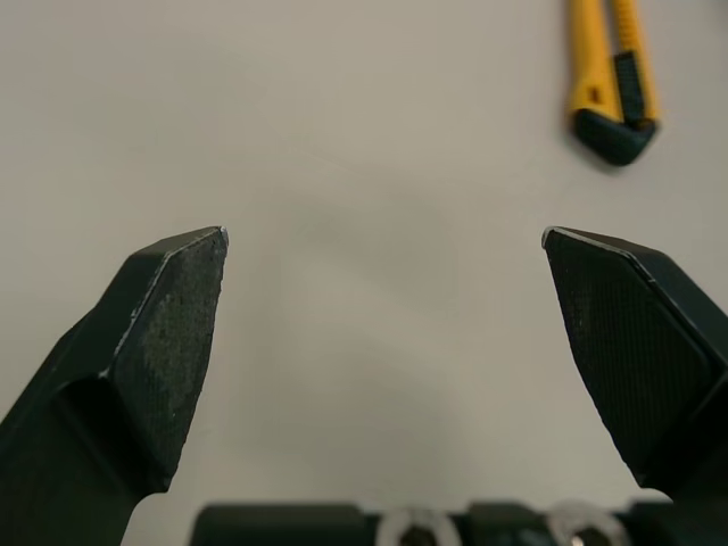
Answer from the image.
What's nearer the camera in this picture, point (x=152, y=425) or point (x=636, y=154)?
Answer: Point (x=152, y=425) is nearer.
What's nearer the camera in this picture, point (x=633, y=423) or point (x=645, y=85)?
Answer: Point (x=633, y=423) is nearer.
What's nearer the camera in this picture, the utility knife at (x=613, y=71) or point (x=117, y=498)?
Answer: Point (x=117, y=498) is nearer.
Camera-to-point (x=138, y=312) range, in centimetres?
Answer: Estimated at 6.0 centimeters.
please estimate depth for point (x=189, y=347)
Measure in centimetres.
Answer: The depth is 7.5 centimeters.
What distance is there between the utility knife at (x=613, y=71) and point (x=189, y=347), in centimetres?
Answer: 22.9 centimeters or so.
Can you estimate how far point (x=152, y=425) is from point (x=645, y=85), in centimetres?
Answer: About 24.0 centimeters, straight-line.
